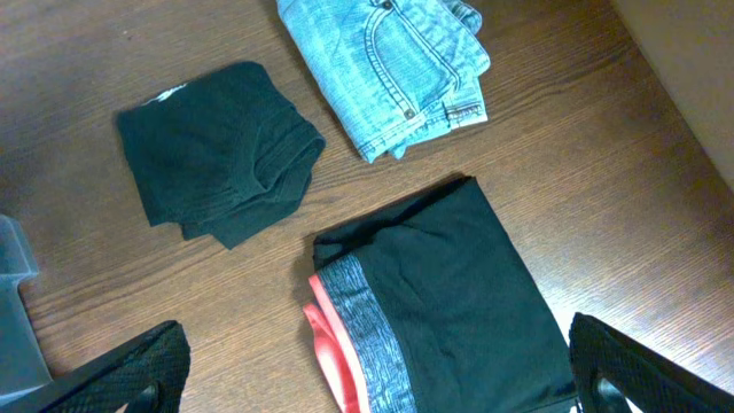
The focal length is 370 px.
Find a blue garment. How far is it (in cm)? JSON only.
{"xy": [396, 56], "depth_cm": 35.3}
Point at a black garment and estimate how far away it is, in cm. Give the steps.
Position in the image: (223, 145)
Endpoints: (140, 193), (310, 124)
Span in pixels = √((310 − 140)² + (193 − 124)²) = 183 px
Actual span ≈ 16.5 cm
Depth = focal length × actual span / span in pixels = 370 × 16.5 / 183 = 33.4 cm
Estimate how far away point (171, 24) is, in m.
0.391
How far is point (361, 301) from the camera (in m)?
0.310
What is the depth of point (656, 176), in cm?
38.2
